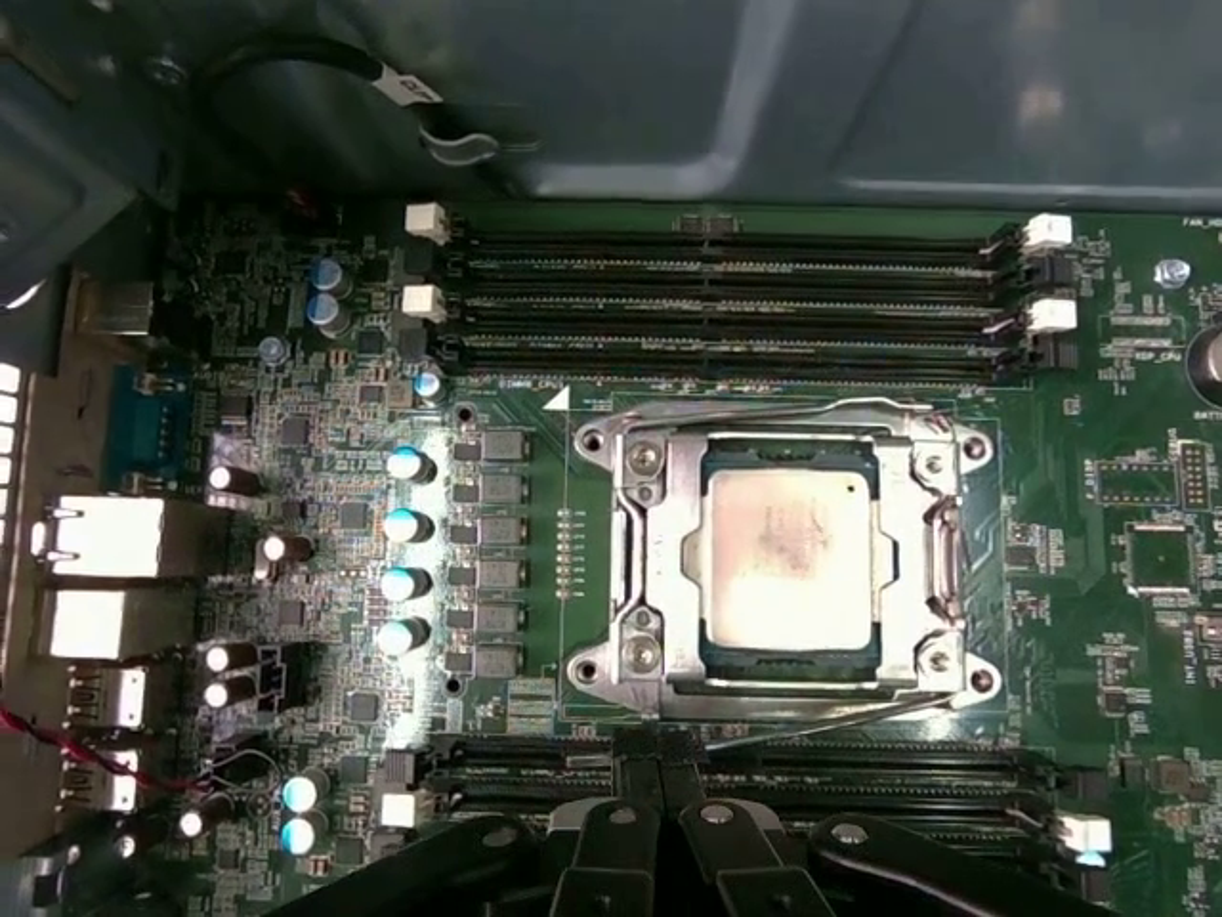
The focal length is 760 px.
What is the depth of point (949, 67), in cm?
14.3
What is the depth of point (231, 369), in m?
0.191
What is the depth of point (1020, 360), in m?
0.176
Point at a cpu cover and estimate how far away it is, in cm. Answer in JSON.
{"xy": [652, 554], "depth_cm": 17.9}
